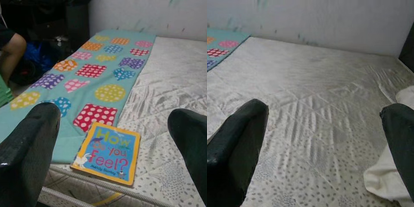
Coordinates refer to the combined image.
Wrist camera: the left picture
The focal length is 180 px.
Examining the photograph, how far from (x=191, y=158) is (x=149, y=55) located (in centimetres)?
116.9

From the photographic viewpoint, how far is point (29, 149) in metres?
0.063

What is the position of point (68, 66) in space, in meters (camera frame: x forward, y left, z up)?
(1.011, 0.200, 0.215)

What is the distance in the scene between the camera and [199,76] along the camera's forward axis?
0.934m

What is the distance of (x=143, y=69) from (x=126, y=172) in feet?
2.176

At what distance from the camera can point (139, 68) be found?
3.279 ft

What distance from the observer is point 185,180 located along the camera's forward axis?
1.532 feet

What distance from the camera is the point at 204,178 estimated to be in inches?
2.83

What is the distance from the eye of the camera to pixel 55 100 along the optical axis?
2.453ft

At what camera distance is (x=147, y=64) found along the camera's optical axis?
105.5 cm

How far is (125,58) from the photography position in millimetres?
1108

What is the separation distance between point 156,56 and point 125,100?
0.564m

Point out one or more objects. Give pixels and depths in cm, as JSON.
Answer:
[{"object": "book", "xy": [107, 154], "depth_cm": 52.6}]

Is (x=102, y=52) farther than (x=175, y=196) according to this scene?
Yes

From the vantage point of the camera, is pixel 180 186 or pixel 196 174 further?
pixel 180 186

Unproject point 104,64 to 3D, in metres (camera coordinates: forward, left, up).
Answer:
(1.036, -0.006, 0.230)

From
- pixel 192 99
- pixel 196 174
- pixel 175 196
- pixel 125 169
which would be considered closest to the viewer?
pixel 196 174

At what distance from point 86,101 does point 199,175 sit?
0.683 metres
